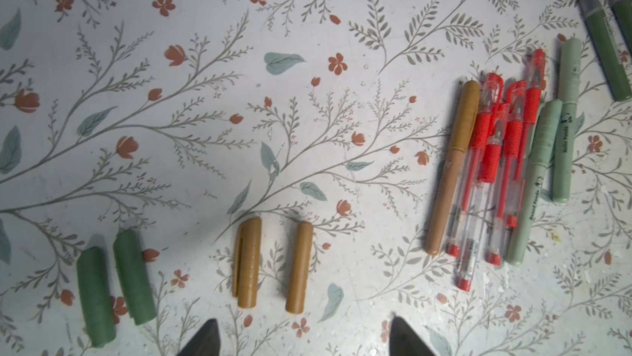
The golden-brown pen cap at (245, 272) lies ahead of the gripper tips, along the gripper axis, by 6.8 cm.
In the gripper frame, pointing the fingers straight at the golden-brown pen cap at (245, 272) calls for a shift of 3.8 cm left and 4.0 cm down.
